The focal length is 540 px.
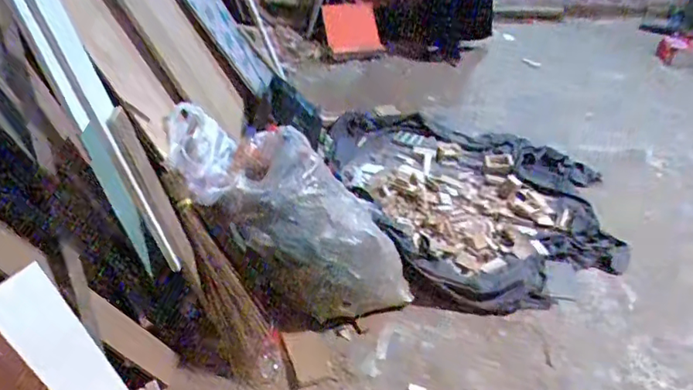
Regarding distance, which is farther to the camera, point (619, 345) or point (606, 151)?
point (606, 151)

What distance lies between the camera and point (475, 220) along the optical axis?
81.29 inches

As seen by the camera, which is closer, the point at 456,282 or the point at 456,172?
the point at 456,282

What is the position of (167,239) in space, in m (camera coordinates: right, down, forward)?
(-0.452, 0.112, 1.366)

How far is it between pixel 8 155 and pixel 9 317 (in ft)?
1.26

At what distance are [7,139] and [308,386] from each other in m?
0.98

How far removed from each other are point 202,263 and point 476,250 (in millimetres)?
931

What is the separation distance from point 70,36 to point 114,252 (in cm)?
59.0

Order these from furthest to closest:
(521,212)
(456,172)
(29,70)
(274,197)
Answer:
1. (456,172)
2. (521,212)
3. (274,197)
4. (29,70)

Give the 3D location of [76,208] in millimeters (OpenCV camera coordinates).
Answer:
(-684, 34, 1369)

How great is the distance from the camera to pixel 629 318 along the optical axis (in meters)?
1.67

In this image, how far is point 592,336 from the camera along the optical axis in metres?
1.61

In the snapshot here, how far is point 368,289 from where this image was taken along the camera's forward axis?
64.14 inches

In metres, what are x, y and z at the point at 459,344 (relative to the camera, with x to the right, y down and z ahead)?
(0.329, 0.438, 1.581)

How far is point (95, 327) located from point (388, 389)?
78.6cm

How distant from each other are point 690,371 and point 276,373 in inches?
45.54

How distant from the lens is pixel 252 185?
1.52 m

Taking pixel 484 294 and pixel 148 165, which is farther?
pixel 484 294

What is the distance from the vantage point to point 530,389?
4.818 feet

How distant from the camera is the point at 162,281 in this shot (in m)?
1.43

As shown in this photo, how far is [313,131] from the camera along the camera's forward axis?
7.809ft

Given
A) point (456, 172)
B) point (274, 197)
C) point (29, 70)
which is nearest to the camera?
point (29, 70)

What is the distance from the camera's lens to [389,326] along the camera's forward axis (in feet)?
5.36
